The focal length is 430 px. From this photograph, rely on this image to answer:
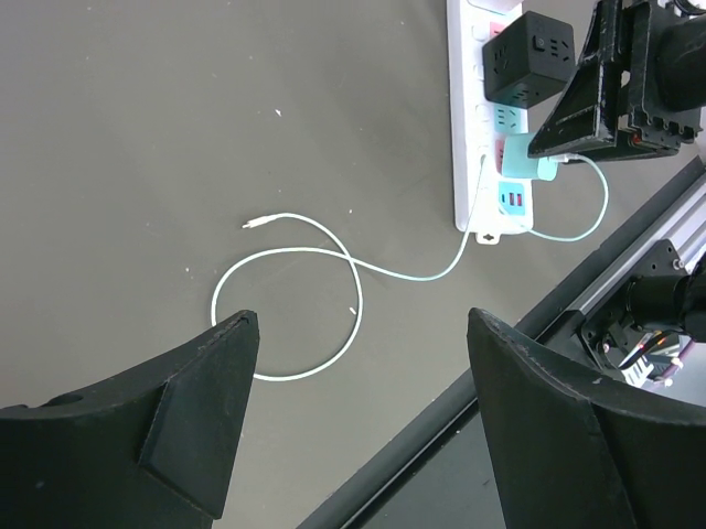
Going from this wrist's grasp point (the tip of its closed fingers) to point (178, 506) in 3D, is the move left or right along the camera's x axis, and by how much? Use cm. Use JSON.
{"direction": "left", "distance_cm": 3.8}

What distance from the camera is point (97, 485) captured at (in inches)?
2.47

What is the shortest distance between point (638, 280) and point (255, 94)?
46.6 centimetres

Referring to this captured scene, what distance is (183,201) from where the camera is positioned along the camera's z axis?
341mm

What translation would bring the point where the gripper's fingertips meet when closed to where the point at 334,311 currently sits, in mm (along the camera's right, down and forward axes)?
(-22, 21, 231)

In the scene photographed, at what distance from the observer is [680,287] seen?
449mm

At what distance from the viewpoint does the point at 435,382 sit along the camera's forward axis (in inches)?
16.24

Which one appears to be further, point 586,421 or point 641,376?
point 641,376

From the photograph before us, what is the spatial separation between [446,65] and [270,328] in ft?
1.058

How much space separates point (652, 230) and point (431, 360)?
0.364 m

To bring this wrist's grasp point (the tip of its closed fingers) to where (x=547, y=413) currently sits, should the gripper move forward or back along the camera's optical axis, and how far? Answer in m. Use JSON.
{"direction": "back", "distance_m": 0.067}

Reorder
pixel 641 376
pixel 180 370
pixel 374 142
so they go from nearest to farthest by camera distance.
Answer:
1. pixel 180 370
2. pixel 374 142
3. pixel 641 376

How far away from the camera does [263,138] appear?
1.209 feet

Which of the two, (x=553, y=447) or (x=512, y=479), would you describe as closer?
(x=553, y=447)

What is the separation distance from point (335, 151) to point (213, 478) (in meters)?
0.328

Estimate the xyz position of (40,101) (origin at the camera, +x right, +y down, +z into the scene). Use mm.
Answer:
(-231, -119, 309)

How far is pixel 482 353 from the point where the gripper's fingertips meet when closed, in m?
0.042

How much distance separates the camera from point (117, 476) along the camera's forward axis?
6.6 centimetres

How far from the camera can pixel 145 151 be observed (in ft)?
1.091

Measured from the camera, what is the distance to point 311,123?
387 millimetres

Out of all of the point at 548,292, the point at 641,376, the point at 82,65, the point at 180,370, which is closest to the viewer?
the point at 180,370

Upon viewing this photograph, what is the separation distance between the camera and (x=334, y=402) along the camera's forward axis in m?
0.374

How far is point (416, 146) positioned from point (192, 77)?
211mm

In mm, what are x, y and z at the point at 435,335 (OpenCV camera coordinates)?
(74, 68, 417)

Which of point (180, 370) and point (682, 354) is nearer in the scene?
point (180, 370)

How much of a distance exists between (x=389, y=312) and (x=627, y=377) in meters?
0.310

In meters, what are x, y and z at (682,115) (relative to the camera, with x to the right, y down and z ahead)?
(0.228, -0.106, 0.300)
